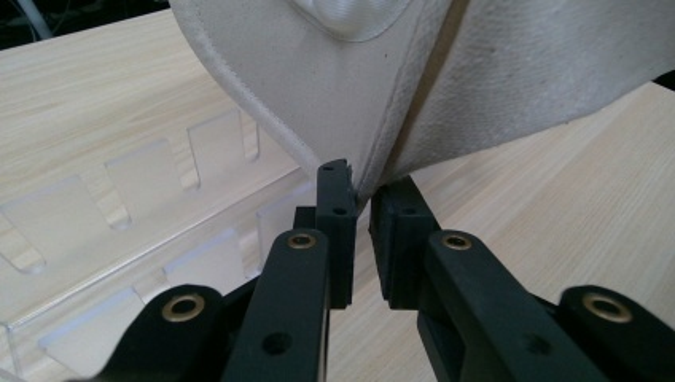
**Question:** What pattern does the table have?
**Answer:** The table has a pale wood-grain pattern.

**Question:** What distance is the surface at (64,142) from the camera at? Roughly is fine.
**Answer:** The surface at (64,142) sits about 249 mm away.

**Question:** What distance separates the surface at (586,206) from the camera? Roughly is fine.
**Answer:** It's roughly 237 mm from the lens.

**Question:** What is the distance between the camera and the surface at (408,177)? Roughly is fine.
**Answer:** I'd estimate 105 mm.

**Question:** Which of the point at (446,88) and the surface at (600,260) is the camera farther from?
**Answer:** The surface at (600,260), I'd say.

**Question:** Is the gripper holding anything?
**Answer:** Yes, the jaws are pinching the edge of a piece of light fabric.

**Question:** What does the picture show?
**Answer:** A black two-fingered gripper holds a beige-grey fabric item above a light wooden table, with a clear plastic slotted rack to the left.

